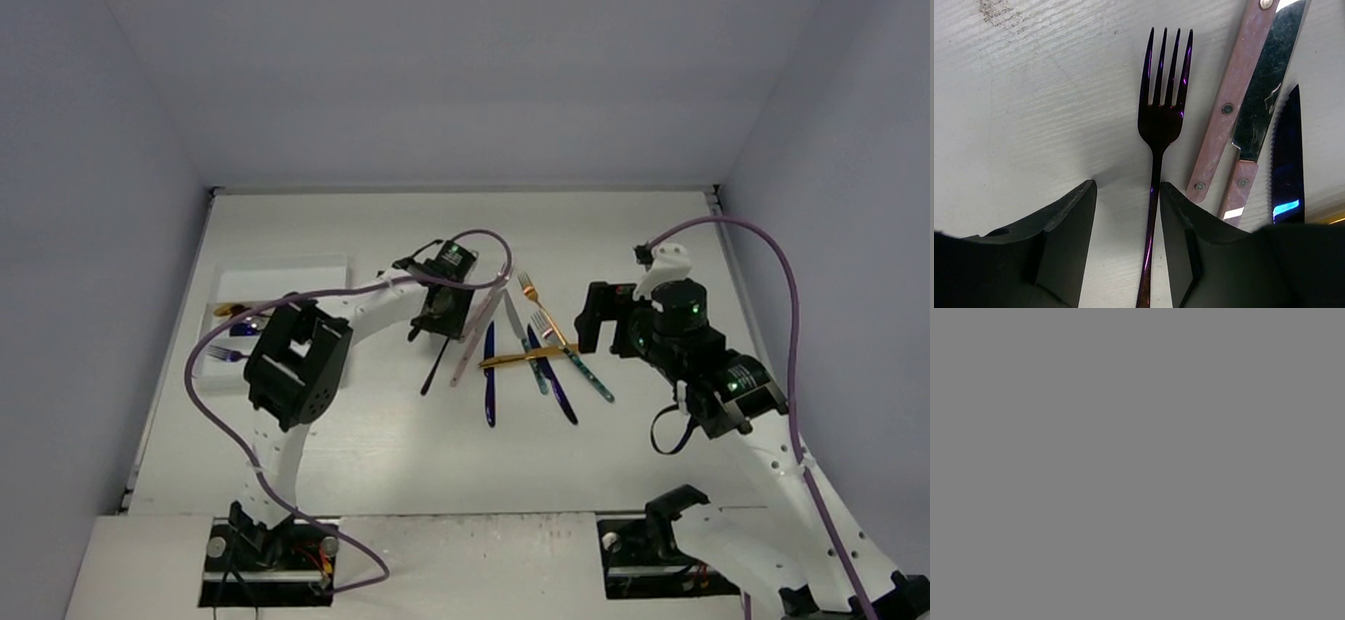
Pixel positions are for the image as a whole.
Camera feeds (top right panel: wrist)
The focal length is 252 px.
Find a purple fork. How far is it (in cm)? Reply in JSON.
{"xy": [1164, 122], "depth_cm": 12.9}
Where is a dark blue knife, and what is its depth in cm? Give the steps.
Position in the image: (1288, 160)
Edges: (1272, 154), (1302, 153)
Size in the image = √((1302 − 1272)² + (154 − 153)²) = 30 px
Actual size ≈ 1.6 cm
Depth = focal length × actual size / size in the image = 252 × 1.6 / 30 = 13.4 cm
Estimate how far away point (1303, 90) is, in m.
0.123
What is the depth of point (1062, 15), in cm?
11.1
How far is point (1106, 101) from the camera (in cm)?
12.8
